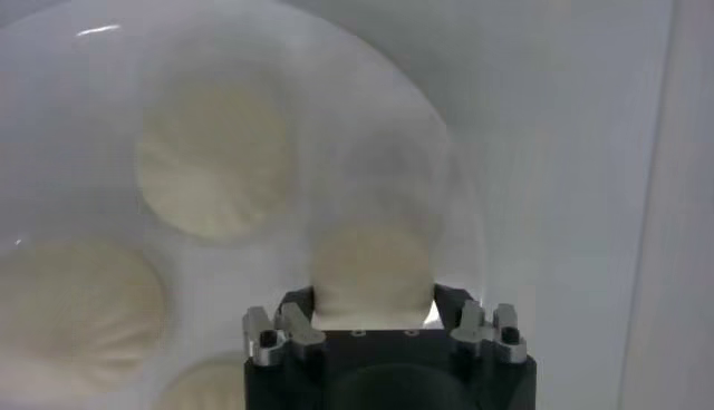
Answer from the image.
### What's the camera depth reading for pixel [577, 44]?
270 millimeters

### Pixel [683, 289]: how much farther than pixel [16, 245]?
118 millimeters

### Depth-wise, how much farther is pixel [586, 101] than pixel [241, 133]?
78 millimeters

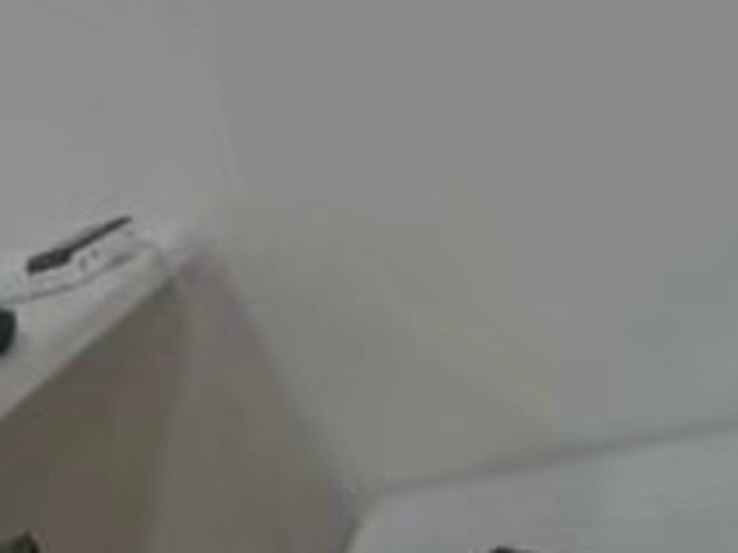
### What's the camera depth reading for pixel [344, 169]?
722 millimeters

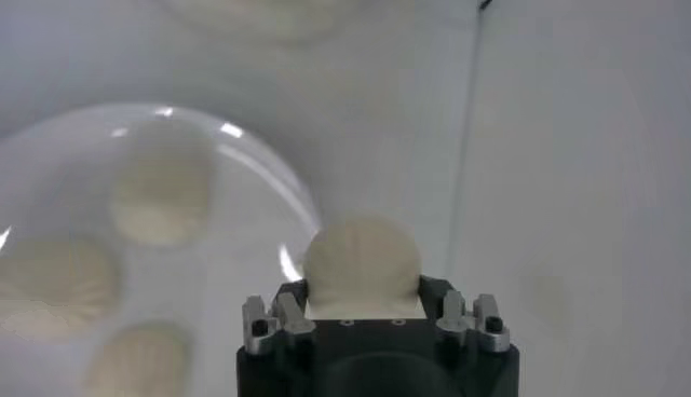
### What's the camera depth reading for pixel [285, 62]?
377 millimeters

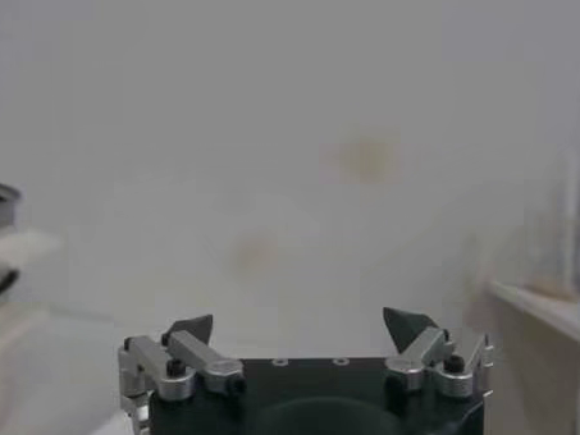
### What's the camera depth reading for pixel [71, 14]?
628 millimeters

